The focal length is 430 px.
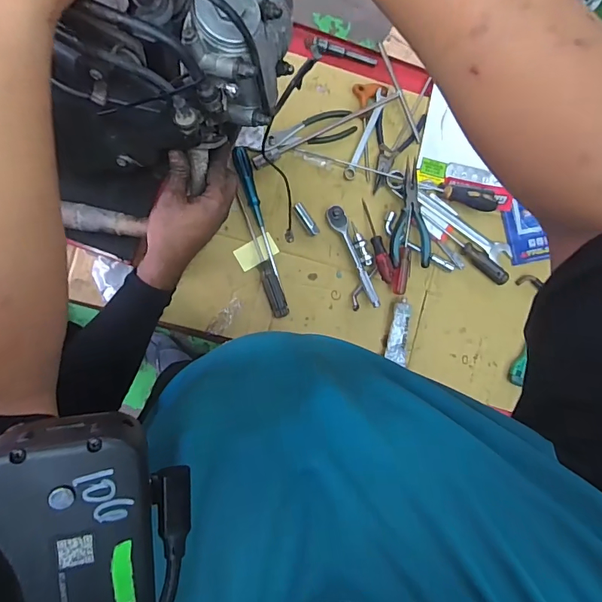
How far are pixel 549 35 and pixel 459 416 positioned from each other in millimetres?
222

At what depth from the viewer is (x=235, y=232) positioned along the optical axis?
2.507 ft

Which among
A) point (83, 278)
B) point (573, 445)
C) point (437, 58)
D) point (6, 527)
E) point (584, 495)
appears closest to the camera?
point (6, 527)

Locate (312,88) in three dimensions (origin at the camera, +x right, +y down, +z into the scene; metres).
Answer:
(0.021, -0.388, 0.779)

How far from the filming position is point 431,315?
0.80m

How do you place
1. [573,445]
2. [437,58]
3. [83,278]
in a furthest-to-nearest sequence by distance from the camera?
[83,278] → [437,58] → [573,445]

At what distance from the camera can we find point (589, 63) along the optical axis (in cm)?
21.9

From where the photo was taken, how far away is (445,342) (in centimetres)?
80.7

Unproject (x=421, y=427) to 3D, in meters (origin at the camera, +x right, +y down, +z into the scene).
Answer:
(0.076, 0.079, 0.269)

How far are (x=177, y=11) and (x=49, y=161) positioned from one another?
0.575 feet

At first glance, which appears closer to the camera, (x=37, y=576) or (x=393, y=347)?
(x=37, y=576)

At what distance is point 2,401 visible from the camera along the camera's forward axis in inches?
9.92

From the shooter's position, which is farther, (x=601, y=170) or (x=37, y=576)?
(x=601, y=170)

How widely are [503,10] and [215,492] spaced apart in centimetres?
30.7

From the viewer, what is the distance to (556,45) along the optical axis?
0.728 ft

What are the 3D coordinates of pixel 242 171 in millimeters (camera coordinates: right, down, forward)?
(-103, -229, 753)

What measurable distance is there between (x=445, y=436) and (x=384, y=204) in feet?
1.97

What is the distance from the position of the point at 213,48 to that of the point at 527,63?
248 mm

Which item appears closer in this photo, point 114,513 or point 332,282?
point 114,513

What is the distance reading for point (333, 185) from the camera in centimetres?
78.1

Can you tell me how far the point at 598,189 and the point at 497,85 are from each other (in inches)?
3.13

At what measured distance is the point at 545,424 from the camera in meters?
0.25

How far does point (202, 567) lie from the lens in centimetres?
20.4
